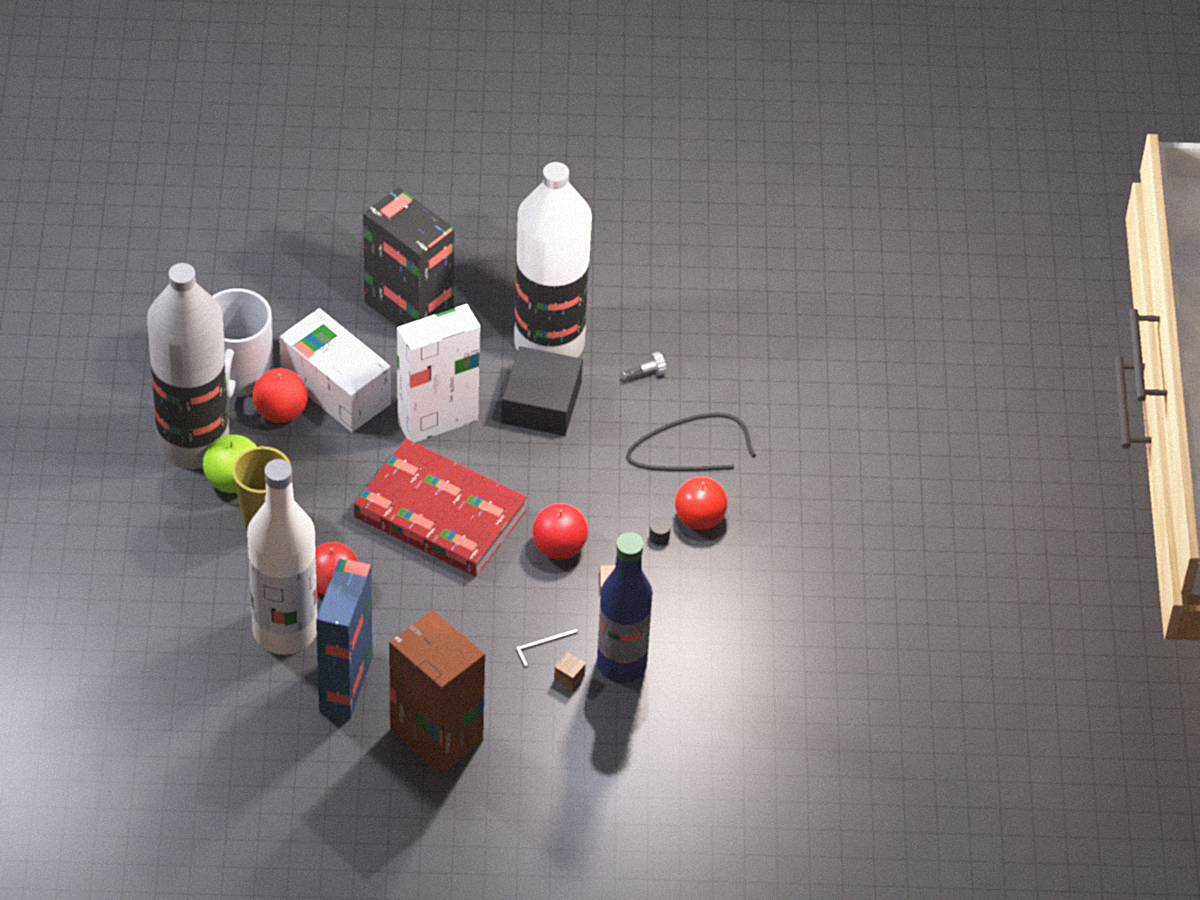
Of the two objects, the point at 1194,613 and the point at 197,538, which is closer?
the point at 1194,613

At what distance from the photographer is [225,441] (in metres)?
4.933

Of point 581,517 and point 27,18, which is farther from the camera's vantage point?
point 27,18

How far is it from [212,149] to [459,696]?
1.012 metres

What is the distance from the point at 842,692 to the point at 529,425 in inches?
21.04

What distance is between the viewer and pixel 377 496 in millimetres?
4935

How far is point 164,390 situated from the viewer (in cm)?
488.3

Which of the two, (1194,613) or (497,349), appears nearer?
(1194,613)

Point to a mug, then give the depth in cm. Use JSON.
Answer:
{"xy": [245, 339], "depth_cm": 498.1}

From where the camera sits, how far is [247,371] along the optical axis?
5025mm

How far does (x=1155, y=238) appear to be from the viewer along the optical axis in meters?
4.833

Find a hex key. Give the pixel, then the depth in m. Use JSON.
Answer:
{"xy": [540, 642], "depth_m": 4.838}

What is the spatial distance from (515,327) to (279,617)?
21.76 inches

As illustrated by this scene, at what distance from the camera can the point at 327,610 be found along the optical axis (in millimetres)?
4635

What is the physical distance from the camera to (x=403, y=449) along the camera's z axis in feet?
16.342

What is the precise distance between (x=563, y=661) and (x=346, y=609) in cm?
29.7

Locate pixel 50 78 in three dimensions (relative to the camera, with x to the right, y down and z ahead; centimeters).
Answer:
(-71.9, -48.6, 538.3)

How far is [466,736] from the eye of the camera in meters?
4.711

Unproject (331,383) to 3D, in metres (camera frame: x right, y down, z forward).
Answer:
(-0.326, -0.081, 4.995)
